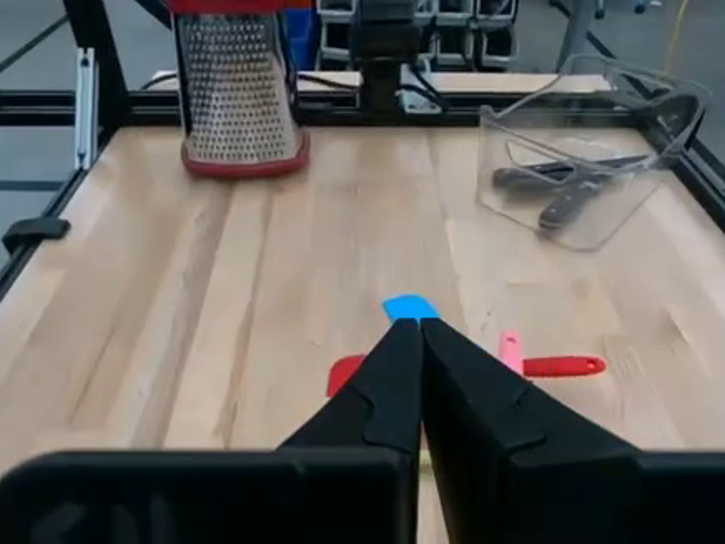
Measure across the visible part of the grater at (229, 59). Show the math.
Actual size ~ 11.8 cm
Opposite edges: (178, 64), (286, 54)
Apparent size = sqrt((286 - 178)**2 + (64 - 54)**2) = 108 px
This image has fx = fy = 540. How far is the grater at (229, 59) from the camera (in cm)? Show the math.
Depth = focal length * actual size / apparent size = 540 * 11.8 / 108 = 59.0 cm
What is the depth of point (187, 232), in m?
0.572
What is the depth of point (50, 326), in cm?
46.8
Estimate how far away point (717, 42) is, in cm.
361.7
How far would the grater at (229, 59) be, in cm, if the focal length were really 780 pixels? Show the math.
Depth = focal length * actual size / apparent size = 780 * 11.8 / 108 = 85.2 cm
